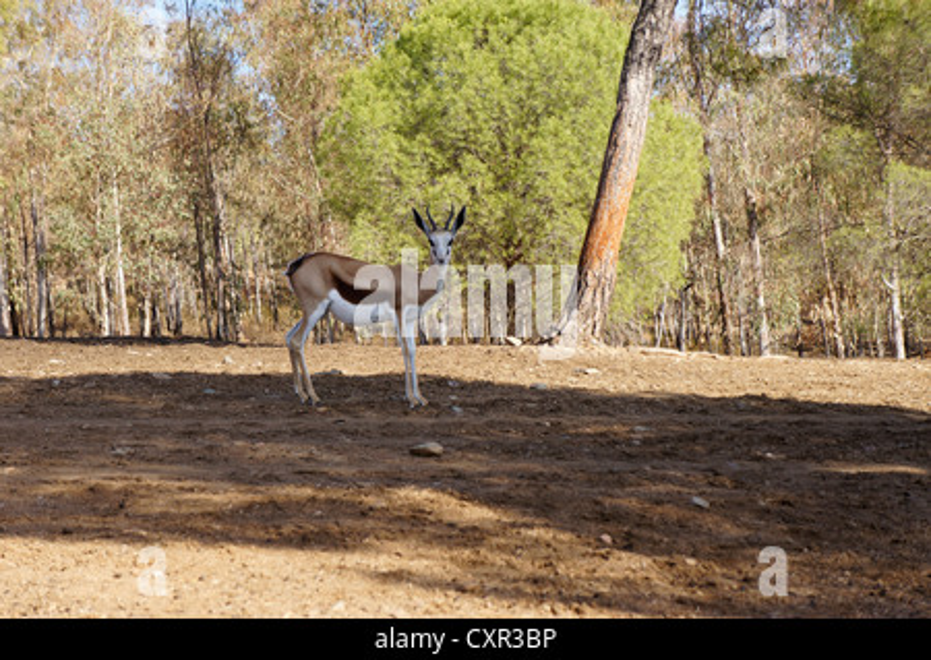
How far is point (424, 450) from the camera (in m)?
7.668
